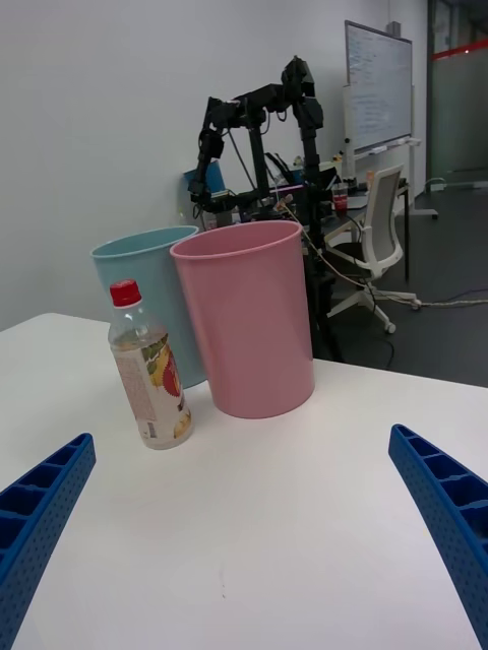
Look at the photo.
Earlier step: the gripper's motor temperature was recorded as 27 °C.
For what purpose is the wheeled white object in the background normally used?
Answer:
Sitting on
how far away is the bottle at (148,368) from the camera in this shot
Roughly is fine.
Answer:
0.45 m
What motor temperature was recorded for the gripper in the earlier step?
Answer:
27 °C
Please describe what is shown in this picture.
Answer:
A clear bottle with a red cap stands beside a pink bin and a light blue bin on a white table, with a white office chair, a whiteboard and black robotic equipment in the background.
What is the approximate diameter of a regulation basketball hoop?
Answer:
About 46 centimetres (18 inches)
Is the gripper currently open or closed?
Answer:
Open
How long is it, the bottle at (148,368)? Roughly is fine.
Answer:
0.21 m
